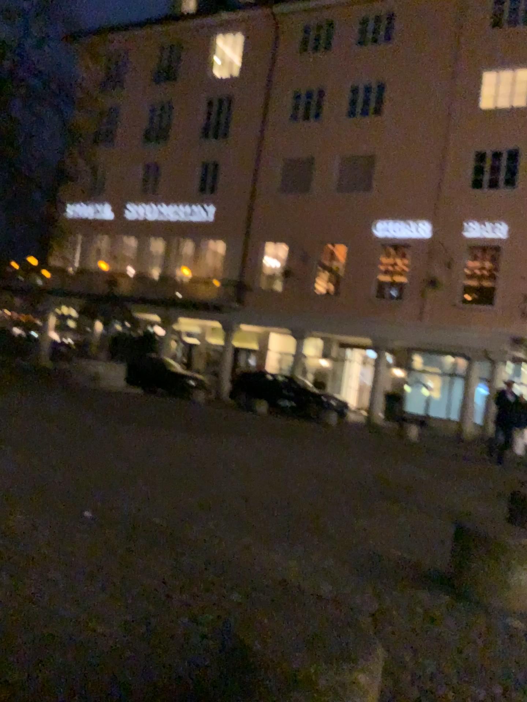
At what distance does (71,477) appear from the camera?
14.8 feet

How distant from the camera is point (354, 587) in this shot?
10.4ft

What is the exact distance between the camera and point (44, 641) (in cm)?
218

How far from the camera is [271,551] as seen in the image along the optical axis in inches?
139

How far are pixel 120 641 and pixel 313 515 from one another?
2.48 metres

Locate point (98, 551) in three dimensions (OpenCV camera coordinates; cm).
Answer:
(-86, 110, 310)

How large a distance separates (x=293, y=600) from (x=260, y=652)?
333 mm

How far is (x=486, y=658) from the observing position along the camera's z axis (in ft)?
8.48

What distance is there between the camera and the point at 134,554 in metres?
3.14

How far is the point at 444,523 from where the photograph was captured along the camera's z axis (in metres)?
4.92

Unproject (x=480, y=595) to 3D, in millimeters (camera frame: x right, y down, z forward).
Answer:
(1229, 1422, 3316)

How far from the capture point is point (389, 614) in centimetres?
291

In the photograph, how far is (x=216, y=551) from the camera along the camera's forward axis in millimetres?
3393

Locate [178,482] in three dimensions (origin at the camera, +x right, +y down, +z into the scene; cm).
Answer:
(-70, 116, 489)
